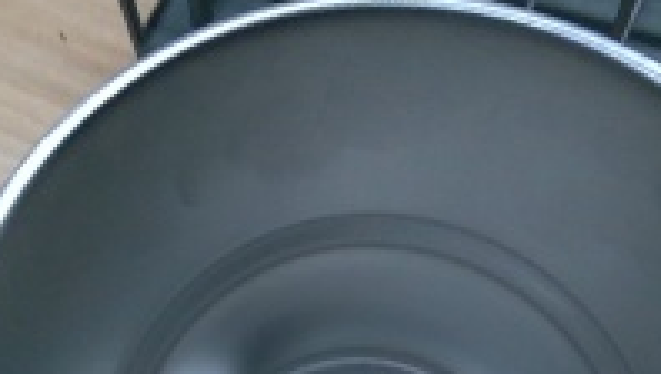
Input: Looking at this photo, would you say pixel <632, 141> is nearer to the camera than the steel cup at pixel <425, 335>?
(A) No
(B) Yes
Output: B
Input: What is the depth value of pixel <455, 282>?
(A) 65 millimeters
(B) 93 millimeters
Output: B
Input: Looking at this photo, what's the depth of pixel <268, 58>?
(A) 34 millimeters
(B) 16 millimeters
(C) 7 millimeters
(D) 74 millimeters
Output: D
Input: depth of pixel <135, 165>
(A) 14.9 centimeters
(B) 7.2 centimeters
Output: B
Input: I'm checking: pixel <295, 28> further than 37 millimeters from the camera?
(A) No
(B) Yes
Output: B
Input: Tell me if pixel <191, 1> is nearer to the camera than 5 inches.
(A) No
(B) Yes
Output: A
